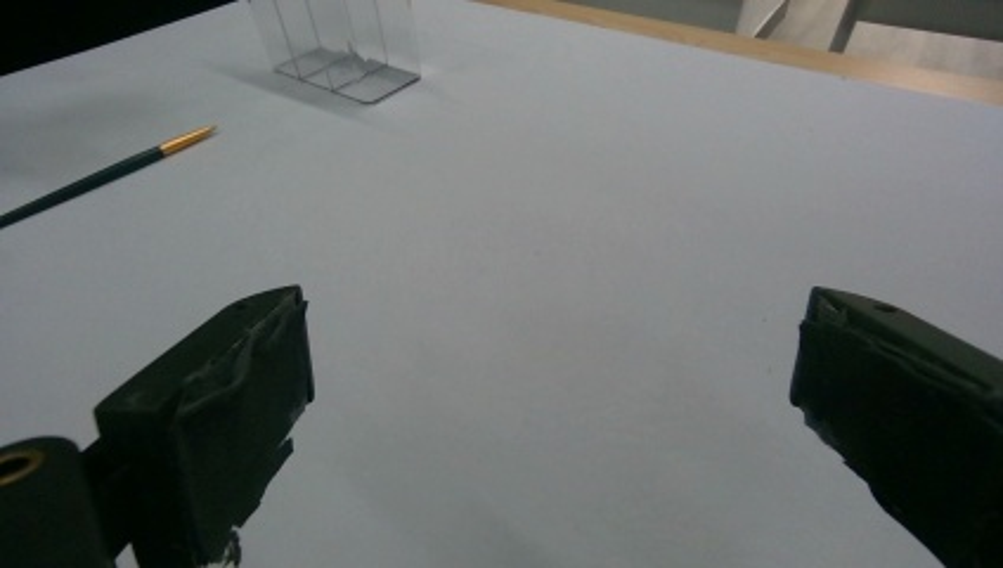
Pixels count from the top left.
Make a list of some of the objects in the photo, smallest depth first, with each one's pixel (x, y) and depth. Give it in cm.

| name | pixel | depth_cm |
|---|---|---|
| black paintbrush | [147, 157] | 33.6 |
| clear plastic container | [360, 50] | 36.4 |

